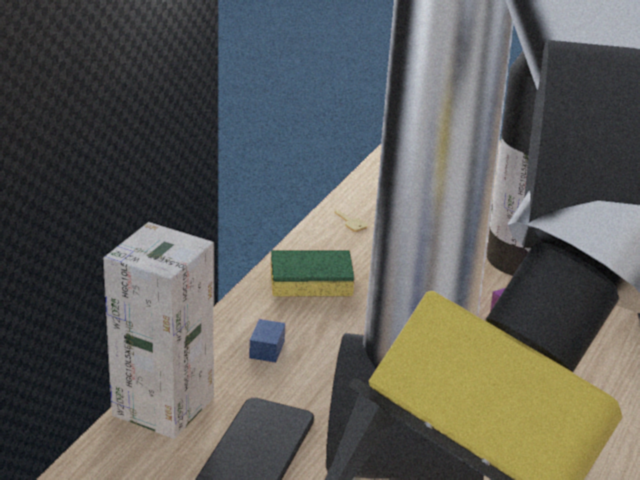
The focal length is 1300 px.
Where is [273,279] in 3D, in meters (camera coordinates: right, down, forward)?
(-0.050, 0.043, 1.412)

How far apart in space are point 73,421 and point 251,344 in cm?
59.8

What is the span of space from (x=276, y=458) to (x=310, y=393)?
0.112 metres

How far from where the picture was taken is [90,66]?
1.631 meters

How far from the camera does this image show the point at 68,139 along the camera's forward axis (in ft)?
5.344

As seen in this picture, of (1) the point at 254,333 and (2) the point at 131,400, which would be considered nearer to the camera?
(2) the point at 131,400

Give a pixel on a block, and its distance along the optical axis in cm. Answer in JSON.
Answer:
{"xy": [267, 340], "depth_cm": 131.5}

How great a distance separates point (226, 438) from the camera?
3.954ft

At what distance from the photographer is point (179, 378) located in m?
1.188

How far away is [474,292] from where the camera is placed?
3.138ft

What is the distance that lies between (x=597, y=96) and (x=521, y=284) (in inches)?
3.94

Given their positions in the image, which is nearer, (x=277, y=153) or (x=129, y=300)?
(x=129, y=300)

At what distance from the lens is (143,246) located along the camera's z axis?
1164 mm

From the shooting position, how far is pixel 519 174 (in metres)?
1.417

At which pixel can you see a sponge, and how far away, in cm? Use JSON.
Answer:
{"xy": [311, 273], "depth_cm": 142.0}

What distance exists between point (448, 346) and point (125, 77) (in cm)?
114.0

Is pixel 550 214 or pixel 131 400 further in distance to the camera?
pixel 131 400

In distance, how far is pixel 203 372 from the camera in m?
1.231

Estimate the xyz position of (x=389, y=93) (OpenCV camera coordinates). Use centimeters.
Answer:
(4.9, -10.4, 92.5)
